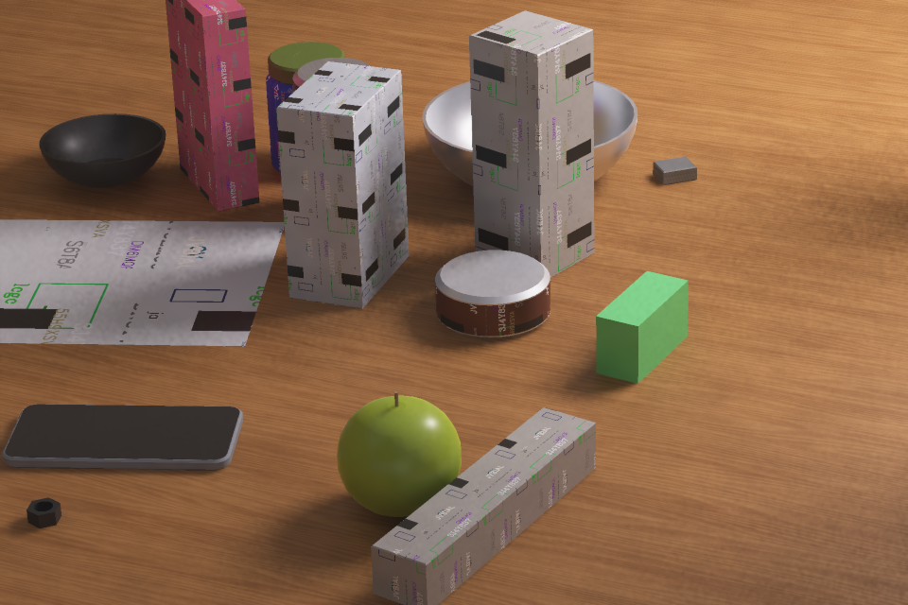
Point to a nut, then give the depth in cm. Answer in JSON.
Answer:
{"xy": [43, 512], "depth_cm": 162.4}

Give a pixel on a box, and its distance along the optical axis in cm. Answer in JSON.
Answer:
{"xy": [533, 139], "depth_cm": 186.3}

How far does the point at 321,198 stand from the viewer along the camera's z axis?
6.085 feet

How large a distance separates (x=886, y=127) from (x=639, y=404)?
526mm

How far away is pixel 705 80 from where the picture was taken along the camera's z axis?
226.2 centimetres

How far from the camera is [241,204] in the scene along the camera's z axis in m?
2.052

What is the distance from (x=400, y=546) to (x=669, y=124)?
0.748m

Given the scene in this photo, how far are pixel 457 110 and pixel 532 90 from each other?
10.86 inches

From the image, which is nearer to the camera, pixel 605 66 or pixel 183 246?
pixel 183 246

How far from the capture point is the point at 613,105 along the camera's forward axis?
2102 mm

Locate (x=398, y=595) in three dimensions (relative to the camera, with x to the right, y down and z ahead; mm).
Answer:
(-34, 179, 1535)

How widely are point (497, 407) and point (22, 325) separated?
38.0cm

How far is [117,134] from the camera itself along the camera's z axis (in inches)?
84.50

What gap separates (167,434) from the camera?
5.620 feet

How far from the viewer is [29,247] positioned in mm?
1998

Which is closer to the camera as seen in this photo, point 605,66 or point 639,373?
point 639,373

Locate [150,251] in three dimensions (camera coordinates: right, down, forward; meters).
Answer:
(-0.239, -0.040, 1.984)

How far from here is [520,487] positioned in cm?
158.8

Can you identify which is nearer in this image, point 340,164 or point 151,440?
point 151,440
